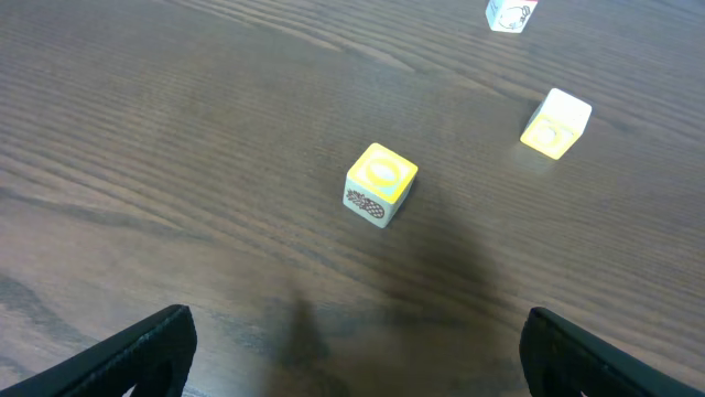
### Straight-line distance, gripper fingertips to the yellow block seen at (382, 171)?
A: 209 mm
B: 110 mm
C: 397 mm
B

